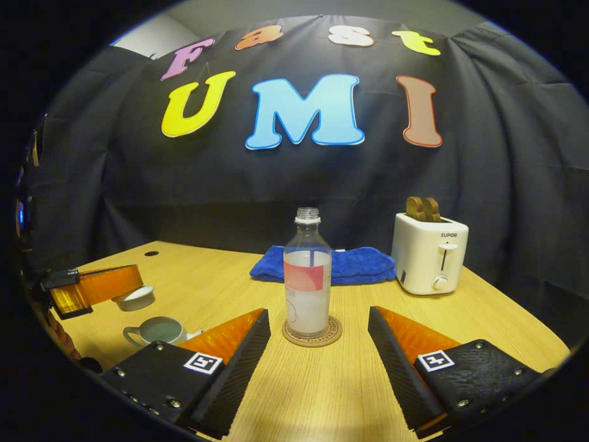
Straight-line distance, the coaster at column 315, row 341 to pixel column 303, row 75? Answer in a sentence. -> From the coaster at column 315, row 341 to pixel column 303, row 75 it is 0.811 m.
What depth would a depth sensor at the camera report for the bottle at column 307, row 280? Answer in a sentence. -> Relative to the camera, the bottle at column 307, row 280 sits at a depth of 0.211 m.
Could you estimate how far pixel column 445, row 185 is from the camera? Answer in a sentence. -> Pixel column 445, row 185 has a depth from the camera of 0.485 m.
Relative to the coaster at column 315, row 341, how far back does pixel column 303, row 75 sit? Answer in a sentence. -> Relative to the coaster at column 315, row 341, pixel column 303, row 75 is further back by 0.309 m.
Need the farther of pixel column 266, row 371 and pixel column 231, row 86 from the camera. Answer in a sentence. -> Of pixel column 266, row 371 and pixel column 231, row 86, the camera is farther from pixel column 231, row 86.
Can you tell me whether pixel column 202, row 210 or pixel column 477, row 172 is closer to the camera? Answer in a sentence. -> Out of pixel column 202, row 210 and pixel column 477, row 172, closest to the camera is pixel column 477, row 172.
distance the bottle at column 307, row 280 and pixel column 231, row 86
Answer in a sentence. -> From the bottle at column 307, row 280 to pixel column 231, row 86 it is 0.811 m.
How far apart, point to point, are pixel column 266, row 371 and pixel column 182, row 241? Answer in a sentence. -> The segment joining pixel column 266, row 371 and pixel column 182, row 241 has a length of 0.721 m.
